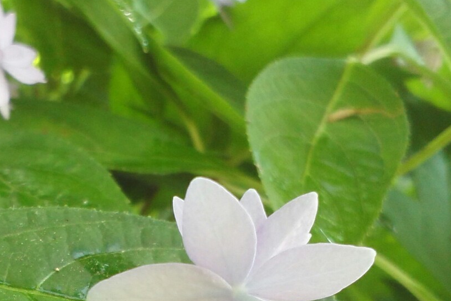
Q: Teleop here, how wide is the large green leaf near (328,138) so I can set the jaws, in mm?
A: 37 millimeters.
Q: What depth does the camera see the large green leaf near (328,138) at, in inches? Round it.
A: 8 inches.
